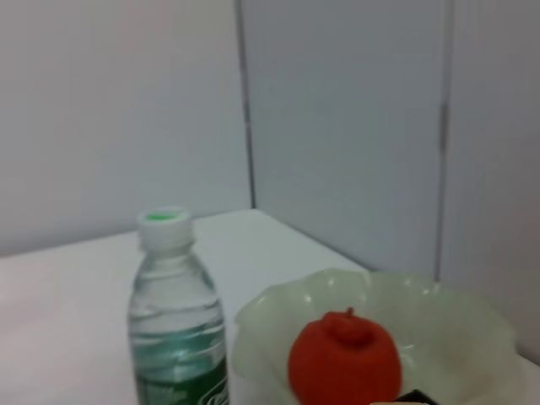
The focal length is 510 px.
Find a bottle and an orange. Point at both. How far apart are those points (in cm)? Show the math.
Bottle: at (175, 338), depth ≈ 30.0 cm
Orange: at (345, 359), depth ≈ 37.5 cm
Difference in the image plane ≈ 11.5 cm
Depth difference = 37.5 − 30.0 = 7.5 cm
Straight-line distance = √(difference in the image plane² + depth difference²) = √(11.5² + 7.5²) = 13.7 cm
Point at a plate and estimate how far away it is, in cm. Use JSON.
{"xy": [460, 333], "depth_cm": 43.1}
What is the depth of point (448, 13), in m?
0.469
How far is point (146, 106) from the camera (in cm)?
75.8
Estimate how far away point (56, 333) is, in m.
0.508
